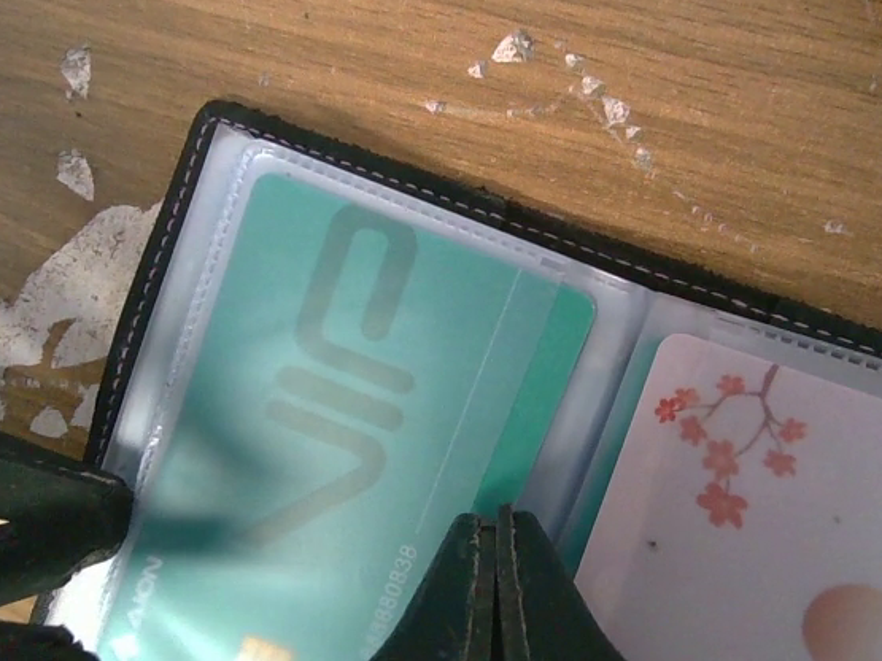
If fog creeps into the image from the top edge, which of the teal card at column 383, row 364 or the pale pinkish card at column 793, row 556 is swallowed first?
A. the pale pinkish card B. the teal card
B
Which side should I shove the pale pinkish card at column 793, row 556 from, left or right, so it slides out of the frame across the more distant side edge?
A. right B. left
A
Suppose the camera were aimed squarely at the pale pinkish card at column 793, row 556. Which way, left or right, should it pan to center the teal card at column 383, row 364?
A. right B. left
B
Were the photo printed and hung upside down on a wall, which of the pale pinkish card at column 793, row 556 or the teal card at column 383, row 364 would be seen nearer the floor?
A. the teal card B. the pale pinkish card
A
